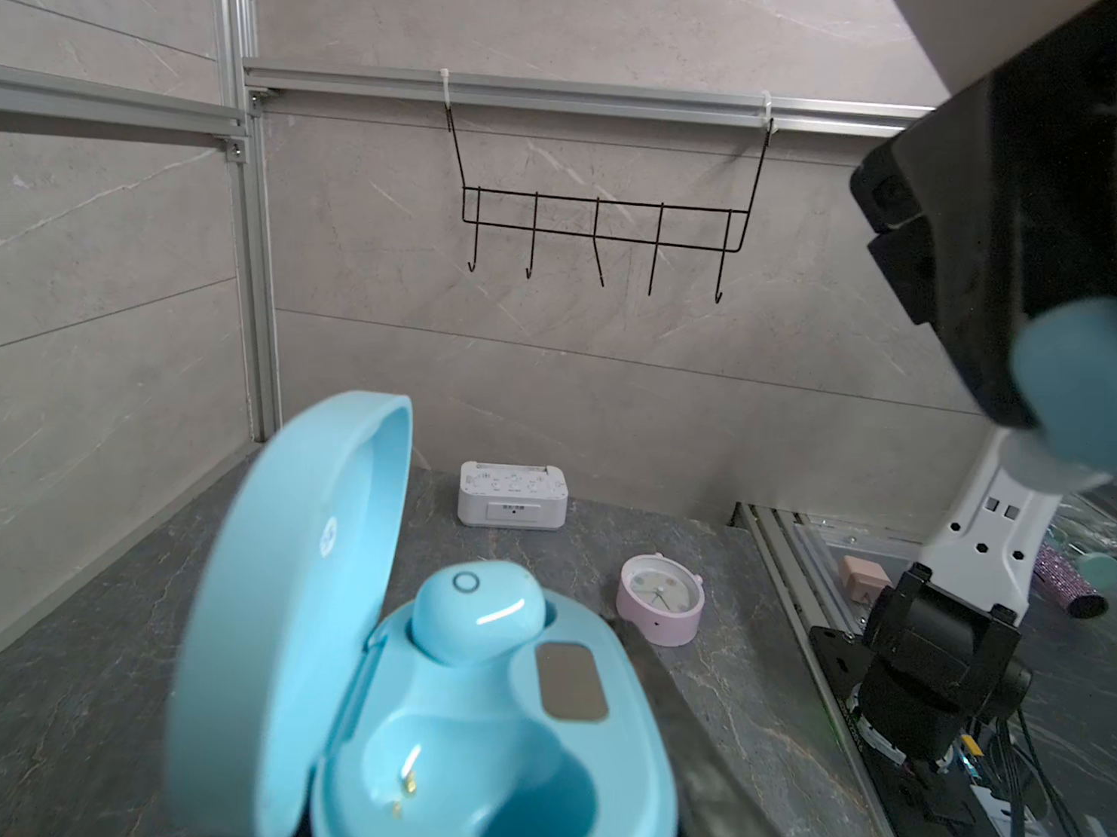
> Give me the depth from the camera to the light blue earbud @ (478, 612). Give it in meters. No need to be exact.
roughly 0.08 m
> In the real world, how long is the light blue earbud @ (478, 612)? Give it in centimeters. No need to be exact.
roughly 2 cm
